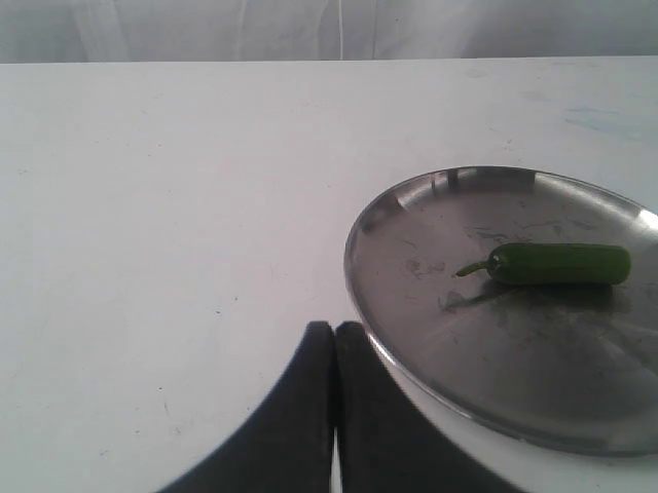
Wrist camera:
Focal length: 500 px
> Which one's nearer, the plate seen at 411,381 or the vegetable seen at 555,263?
plate
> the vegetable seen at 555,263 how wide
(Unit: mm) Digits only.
27
